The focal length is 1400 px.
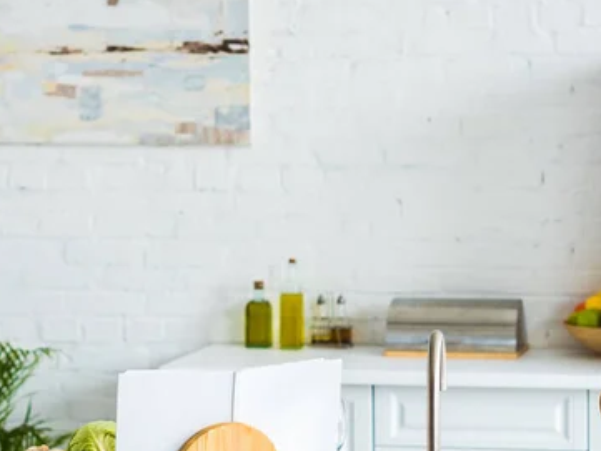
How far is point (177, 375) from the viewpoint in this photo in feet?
7.73

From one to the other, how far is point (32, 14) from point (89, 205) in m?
0.66

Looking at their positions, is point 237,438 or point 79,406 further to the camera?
point 79,406

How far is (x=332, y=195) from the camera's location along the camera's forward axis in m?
4.56

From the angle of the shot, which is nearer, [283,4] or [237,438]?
[237,438]

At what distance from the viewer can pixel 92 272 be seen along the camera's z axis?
4.68 meters

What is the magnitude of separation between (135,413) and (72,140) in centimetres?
246

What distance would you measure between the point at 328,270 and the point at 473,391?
2.67 feet

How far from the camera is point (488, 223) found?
4479mm

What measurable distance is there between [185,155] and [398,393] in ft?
3.83

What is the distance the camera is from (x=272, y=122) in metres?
4.58

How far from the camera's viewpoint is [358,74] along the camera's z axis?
4.54 meters

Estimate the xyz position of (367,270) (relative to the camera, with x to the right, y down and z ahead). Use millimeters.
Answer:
(216, 145, 4544)

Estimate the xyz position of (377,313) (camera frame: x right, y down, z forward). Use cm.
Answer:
(25, 29, 455)

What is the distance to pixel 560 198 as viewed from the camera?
14.6 ft

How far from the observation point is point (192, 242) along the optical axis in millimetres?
4635

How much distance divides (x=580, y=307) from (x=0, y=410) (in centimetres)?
194

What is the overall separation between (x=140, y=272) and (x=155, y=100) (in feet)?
1.87

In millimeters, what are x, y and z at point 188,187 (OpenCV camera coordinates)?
(-369, -127, 4635)

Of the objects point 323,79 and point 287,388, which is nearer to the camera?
point 287,388

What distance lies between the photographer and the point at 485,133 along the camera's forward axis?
14.7 ft
